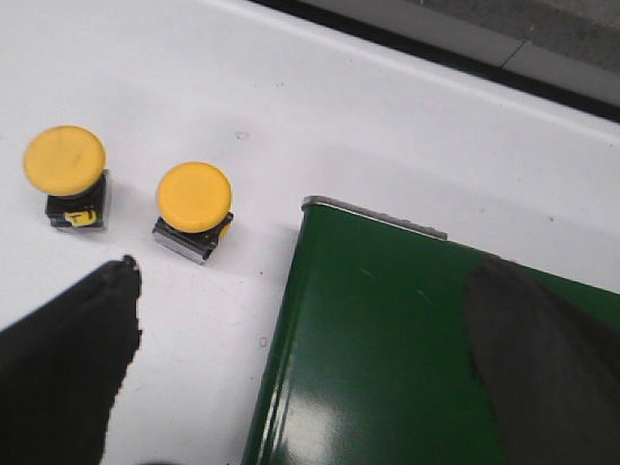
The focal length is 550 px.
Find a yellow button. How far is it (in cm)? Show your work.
Position in the image: (65, 158)
Edge pixels: (64, 126), (64, 195)
Apparent span = 195 − 126 = 69 px
Physical span ≈ 3.6 cm
Depth = focal length × physical span / apparent span = 550 × 3.6 / 69 = 28.7 cm
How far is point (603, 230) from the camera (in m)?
0.41
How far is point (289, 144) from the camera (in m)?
0.39
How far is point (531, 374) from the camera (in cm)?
9.6
